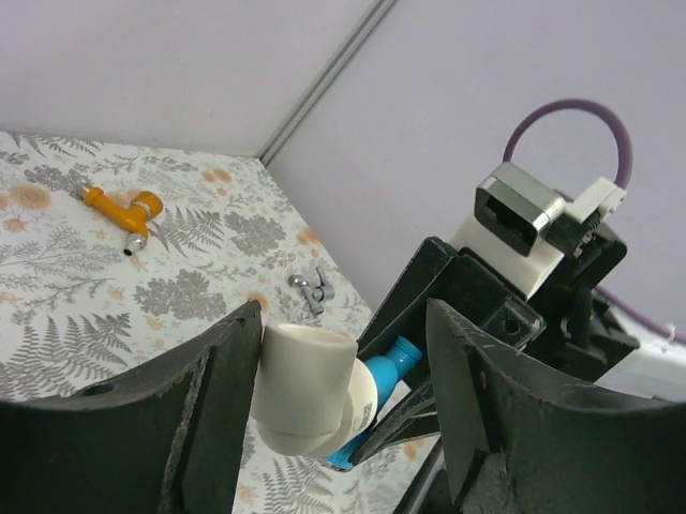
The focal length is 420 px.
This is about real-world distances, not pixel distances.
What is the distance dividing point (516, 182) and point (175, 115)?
0.67m

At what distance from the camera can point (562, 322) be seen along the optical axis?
1.051 ft

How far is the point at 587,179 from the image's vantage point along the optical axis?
716 millimetres

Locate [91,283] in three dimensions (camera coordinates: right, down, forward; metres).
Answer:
(-0.307, 0.030, 0.496)

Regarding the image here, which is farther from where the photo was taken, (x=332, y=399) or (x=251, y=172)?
(x=251, y=172)

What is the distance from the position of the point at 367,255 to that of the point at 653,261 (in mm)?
523

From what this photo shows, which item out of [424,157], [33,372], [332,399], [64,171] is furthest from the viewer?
[424,157]

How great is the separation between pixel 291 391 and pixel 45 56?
59.3 centimetres

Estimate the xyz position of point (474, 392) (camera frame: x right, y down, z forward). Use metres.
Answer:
(0.028, 0.030, 0.094)

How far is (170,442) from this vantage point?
73mm

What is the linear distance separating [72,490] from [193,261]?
2.007 feet

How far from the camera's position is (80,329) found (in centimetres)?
45.3

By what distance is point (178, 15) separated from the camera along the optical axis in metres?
0.58

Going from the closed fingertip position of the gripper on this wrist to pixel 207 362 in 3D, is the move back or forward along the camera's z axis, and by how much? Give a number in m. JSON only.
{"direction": "back", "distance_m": 0.057}

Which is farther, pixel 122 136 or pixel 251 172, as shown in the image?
pixel 251 172

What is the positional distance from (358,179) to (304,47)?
279 millimetres

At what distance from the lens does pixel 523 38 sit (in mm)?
732

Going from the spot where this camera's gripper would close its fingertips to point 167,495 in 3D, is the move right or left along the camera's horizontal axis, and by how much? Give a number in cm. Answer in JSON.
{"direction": "left", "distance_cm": 3.0}

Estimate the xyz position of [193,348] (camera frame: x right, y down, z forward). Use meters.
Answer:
(-0.037, 0.022, 0.100)

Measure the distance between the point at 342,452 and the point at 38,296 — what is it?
0.41 metres

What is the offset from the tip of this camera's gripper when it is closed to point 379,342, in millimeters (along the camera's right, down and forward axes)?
(20, 30, 100)

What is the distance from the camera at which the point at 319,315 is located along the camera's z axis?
75.4 cm

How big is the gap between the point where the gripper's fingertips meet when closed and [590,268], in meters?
0.23

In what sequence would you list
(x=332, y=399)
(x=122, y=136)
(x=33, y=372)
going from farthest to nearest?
(x=122, y=136) > (x=33, y=372) > (x=332, y=399)

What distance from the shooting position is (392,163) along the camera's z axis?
0.87 m

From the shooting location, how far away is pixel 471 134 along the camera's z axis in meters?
0.80

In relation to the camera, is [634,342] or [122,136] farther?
[122,136]
